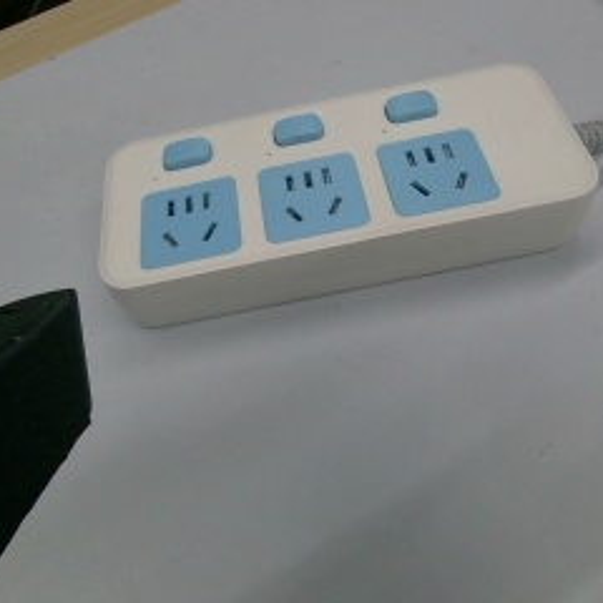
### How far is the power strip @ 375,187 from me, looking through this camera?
18.2 centimeters

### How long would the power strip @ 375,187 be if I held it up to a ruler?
16.4 centimeters

